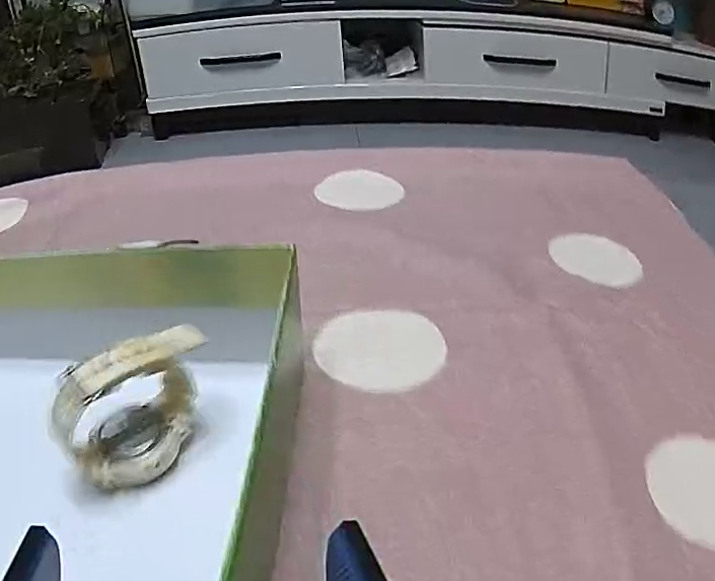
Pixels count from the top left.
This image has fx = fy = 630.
Q: Please identify which of the point at (222, 306) and the point at (247, 68) is nearest the camera.
A: Weighing the point at (222, 306) against the point at (247, 68) for camera distance, the nearer is the point at (222, 306).
Q: Please identify which of the point at (28, 106) and the point at (287, 523) is nearest the camera.
A: Weighing the point at (28, 106) against the point at (287, 523) for camera distance, the nearer is the point at (287, 523).
Q: Please identify which of the point at (9, 249) and the point at (52, 275) is nearest the camera.
A: Weighing the point at (9, 249) against the point at (52, 275) for camera distance, the nearer is the point at (52, 275).
Q: Judging from the image, how far is the point at (287, 523) from the point at (247, 68)?
A: Between the point at (287, 523) and the point at (247, 68), the distance is 170.5 centimeters.
Q: What's the z-distance of the point at (696, 530) from the camera?
A: Along the camera's viewing axis, the point at (696, 530) is 24.2 centimeters out.
